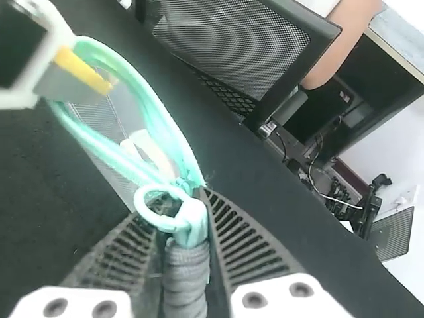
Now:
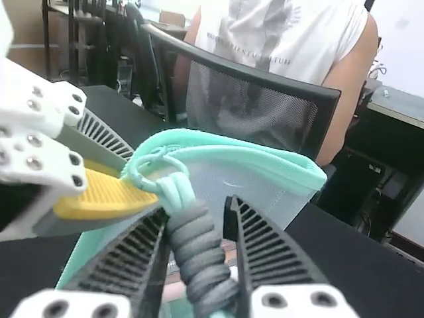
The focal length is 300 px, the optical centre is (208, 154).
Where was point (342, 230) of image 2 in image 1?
[292, 184]
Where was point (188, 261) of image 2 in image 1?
moved
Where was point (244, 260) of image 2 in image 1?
on the gripper
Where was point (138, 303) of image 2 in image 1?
on the gripper
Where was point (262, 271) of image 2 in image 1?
on the gripper
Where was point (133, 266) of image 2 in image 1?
on the gripper
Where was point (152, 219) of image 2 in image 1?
on the gripper
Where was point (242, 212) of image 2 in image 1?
on the gripper
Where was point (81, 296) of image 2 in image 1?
on the gripper
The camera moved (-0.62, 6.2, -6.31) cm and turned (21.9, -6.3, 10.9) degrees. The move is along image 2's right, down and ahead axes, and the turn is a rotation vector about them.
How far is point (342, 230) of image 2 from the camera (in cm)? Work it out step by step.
Match in image 1: (292, 184)
Lens distortion: small
Without the rotation = (292, 184) rotated by (-21.9, 6.3, -10.9) degrees = (358, 291)
Shift in y = 291 - 230 = 61 px
Pixels from centre = 291 - 154 = 137 px
Depth = (focal length * move down - pixels from centre * move ahead) / shift = (300 * 6.2 - 137 * (-6.31)) / 61 = (1860 - (-864.47)) / 61 = 2724.47 / 61 = 44.7 cm
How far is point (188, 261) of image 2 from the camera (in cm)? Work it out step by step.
Match in image 1: it moved, so can't triangulate
Depth: about 10.6 cm
